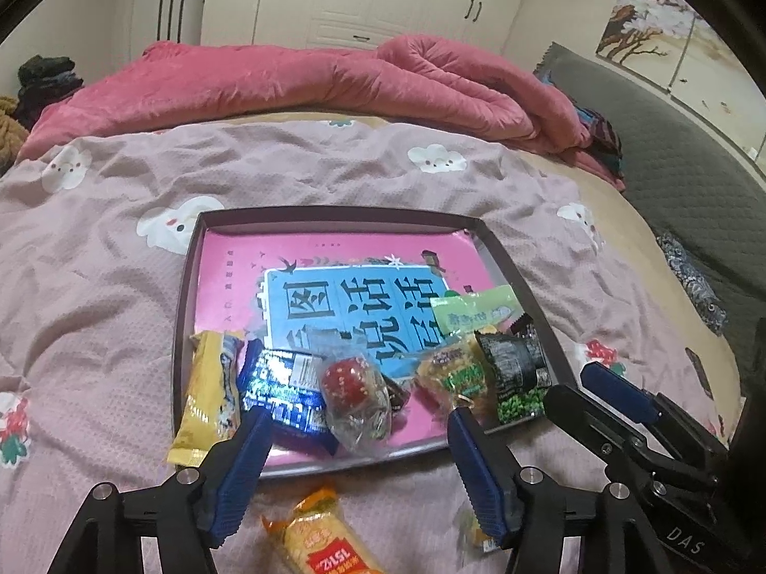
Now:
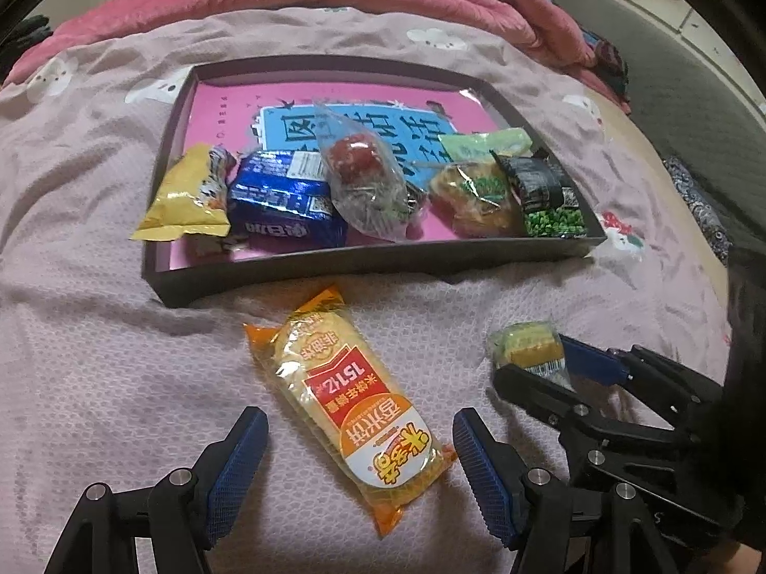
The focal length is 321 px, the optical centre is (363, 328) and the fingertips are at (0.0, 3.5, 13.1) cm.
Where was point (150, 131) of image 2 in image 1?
[163, 293]
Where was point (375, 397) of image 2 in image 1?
[357, 571]
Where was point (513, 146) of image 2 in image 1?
[500, 308]
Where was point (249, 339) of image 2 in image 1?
[264, 525]
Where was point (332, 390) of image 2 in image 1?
[326, 567]
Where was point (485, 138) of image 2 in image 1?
[474, 299]
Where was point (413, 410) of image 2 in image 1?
out of view
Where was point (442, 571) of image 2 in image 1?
out of view
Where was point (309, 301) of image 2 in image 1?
[309, 496]
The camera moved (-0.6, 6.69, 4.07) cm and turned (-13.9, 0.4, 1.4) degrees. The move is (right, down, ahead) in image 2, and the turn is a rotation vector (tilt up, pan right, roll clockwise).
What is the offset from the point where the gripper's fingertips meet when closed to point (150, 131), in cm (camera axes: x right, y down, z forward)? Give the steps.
Same point in image 1: (163, 293)
Lens distortion: too large to triangulate
Depth by eye: about 15.9 cm
Right of the camera: about -15.3 cm
Down from the camera: about -14.2 cm
Offset = (right, down, depth) - fingertips = (-15.3, -14.2, 15.9) - (0.0, 3.5, 13.1) = (-15.3, -17.7, 2.8) cm
Would the fingertips close on that exact spot? no
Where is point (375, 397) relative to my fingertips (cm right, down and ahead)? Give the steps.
Same point in image 1: (357, 571)
Lens distortion: too large to triangulate
Depth by eye: about 12.1 cm
Right of the camera = (x - centre x) * depth / focal length = (375 - 363) * 12.1 / 321 = 0.5 cm
Down from the camera = (y - centre y) * depth / focal length = (397 - 328) * 12.1 / 321 = 2.6 cm
Offset = (right, down, depth) - fingertips = (0.5, 2.6, 12.1) - (0.0, 3.5, 13.1) = (0.5, -0.9, -1.0) cm
Would the fingertips close on that exact spot? maybe
